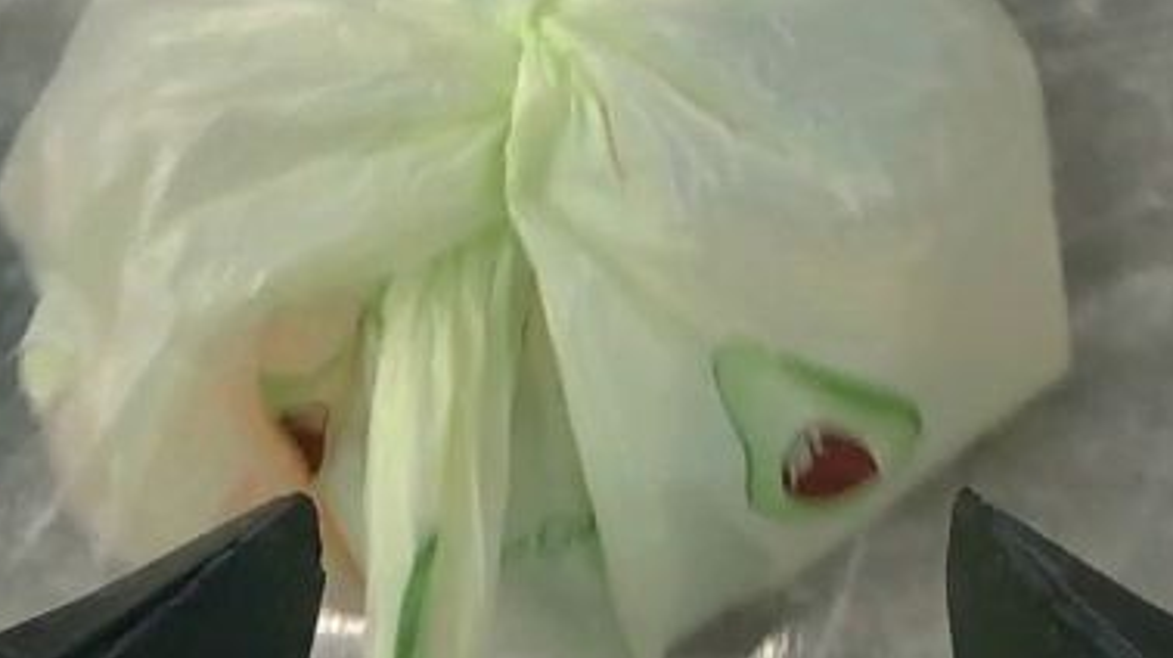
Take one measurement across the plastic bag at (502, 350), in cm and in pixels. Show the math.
Actual span ≈ 23.0 cm
Edges: (133, 557), (1026, 57)
Span in the image = √((1026 - 133)² + (557 - 57)²) = 1023 px
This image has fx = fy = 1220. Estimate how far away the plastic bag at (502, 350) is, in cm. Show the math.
Depth = focal length · actual span / span in the image = 1220 · 23.0 / 1023 = 27.4 cm
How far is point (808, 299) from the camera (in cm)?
25.1
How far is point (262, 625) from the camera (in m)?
0.129
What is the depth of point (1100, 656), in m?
0.095
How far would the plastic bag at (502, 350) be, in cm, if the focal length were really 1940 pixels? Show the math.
Depth = focal length · actual span / span in the image = 1940 · 23.0 / 1023 = 43.6 cm
